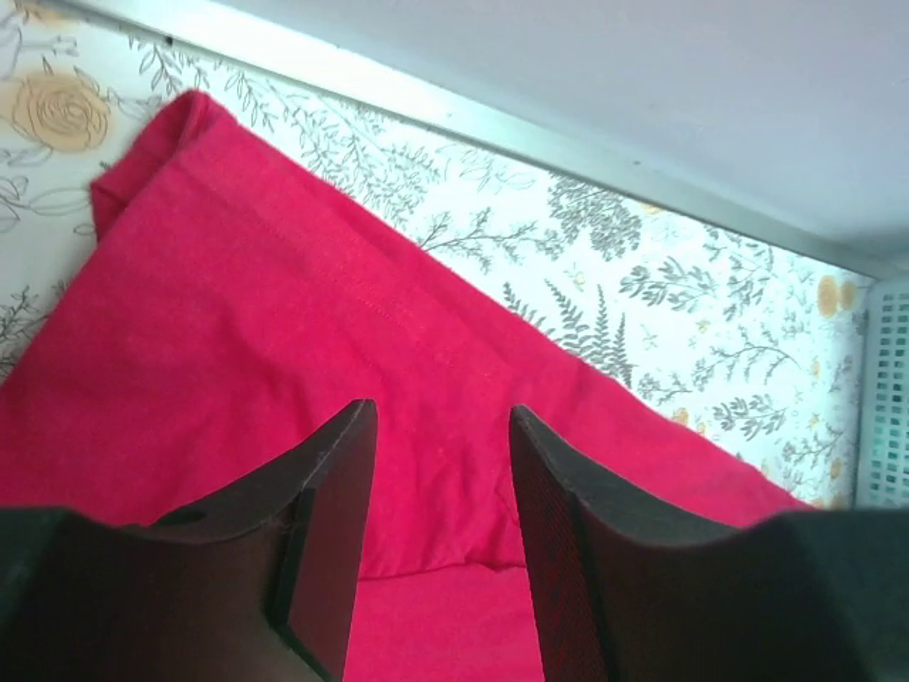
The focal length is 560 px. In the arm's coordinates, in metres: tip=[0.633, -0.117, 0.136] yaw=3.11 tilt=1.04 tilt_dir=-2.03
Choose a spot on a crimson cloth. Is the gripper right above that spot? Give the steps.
Crimson cloth: at (242, 304)
Spot straight below the gripper: (308, 394)
Error right in the image: about -0.027 m
Error up in the image: about 0.035 m
Image right, in the arm's axes = (cos(yaw), sin(yaw)) = (cos(3.11), sin(3.11)) = (-1.000, 0.032)
Image up, in the arm's axes = (-sin(yaw), cos(yaw)) = (-0.032, -1.000)
Move = error right * image right + error up * image up = -0.027 * (-1.000, 0.032) + 0.035 * (-0.032, -1.000) = (0.026, -0.036) m
Target = tip + move = (0.633, -0.117) + (0.026, -0.036) = (0.659, -0.153) m
Distance to move = sqrt(0.026^2 + (-0.036)^2) = 0.044 m
Lined up (within 0.02 m)? 0.044 >= 0.02, so no
